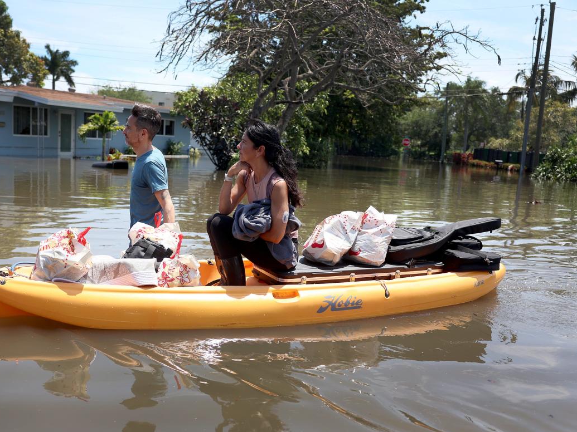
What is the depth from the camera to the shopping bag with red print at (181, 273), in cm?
477.3
